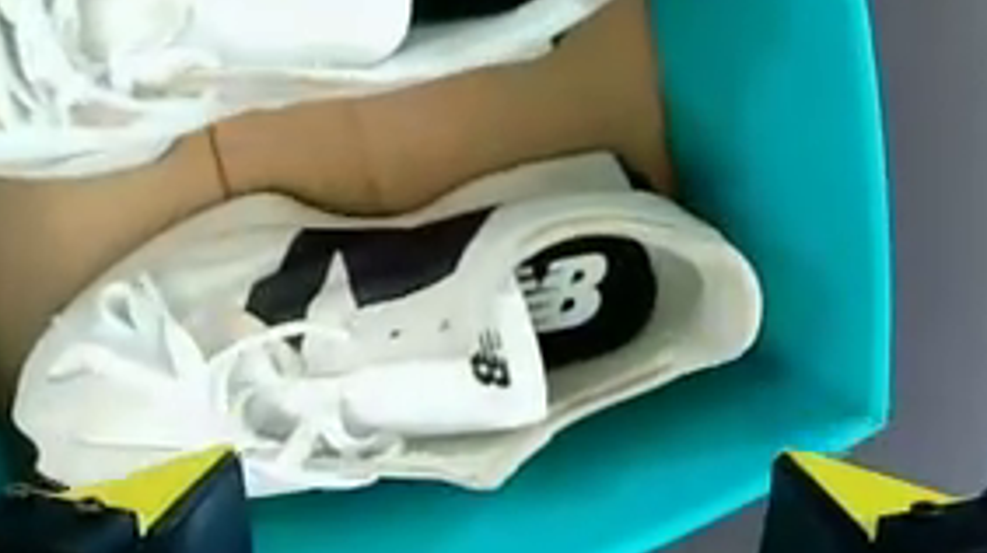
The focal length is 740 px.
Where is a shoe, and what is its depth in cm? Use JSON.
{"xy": [428, 344], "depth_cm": 23.1}
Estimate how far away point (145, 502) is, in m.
0.084
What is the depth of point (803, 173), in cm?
26.8
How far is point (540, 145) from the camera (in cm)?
33.6
